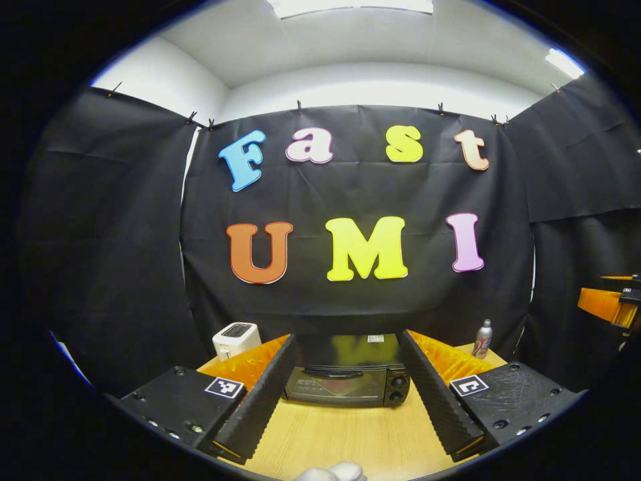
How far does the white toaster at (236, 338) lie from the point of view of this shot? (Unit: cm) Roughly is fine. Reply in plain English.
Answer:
The camera is separated from the white toaster at (236, 338) by 63 centimeters.
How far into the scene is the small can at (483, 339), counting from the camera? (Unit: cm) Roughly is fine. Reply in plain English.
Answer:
From where the picture was taken, the small can at (483, 339) is about 50 centimeters away.
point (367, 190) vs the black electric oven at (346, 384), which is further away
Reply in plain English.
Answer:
Depth comparison of point (367, 190) and the black electric oven at (346, 384): the farther is point (367, 190).
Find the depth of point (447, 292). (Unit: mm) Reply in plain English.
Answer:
From the lens, point (447, 292) is about 797 millimeters away.
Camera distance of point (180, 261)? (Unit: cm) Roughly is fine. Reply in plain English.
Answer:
From where the picture was taken, point (180, 261) is about 86 centimeters away.
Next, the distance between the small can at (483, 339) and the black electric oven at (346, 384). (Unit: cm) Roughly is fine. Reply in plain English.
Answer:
As the crow flies, the small can at (483, 339) to the black electric oven at (346, 384) is 51 centimeters.
